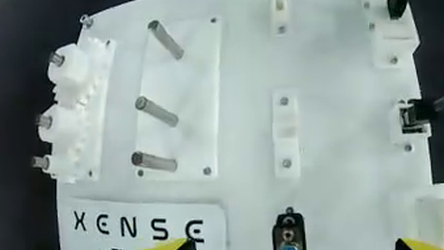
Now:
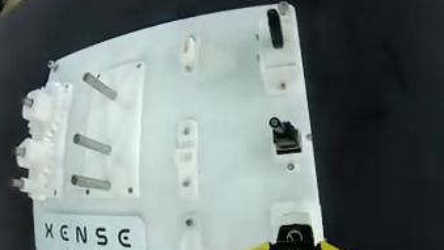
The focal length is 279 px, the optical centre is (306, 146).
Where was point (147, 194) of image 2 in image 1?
[228, 176]
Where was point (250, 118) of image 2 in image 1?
[360, 92]
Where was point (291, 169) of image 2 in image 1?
[408, 151]
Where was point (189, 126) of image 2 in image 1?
[287, 95]
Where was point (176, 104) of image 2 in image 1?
[266, 69]
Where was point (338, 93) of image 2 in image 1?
[441, 75]
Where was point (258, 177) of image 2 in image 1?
[372, 158]
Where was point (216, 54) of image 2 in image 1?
[313, 17]
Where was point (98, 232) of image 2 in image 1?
[155, 223]
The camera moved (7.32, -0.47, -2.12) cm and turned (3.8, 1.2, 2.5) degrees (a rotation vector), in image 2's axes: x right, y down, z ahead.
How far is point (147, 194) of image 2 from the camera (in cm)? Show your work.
Match in image 1: (228, 176)
Lens distortion: too large to triangulate
Depth by eye ≈ 19.0 cm
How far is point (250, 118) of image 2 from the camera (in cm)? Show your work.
Match in image 1: (360, 92)
Lens distortion: small
With the camera's turn undone = (360, 92) rotated by (-3.8, -1.2, -2.5) degrees = (351, 109)
Disparity in x = 351 − 250 = 101 px
Pixels from centre = 351 − 306 = 45 px
Depth = (focal length × move right − pixels from centre × move ahead) ÷ disparity = (279 × 7.32 − 45 × (-2.12)) ÷ 101 = (2042.28 − (-95.4)) ÷ 101 = 2137.68 ÷ 101 = 21.2 cm
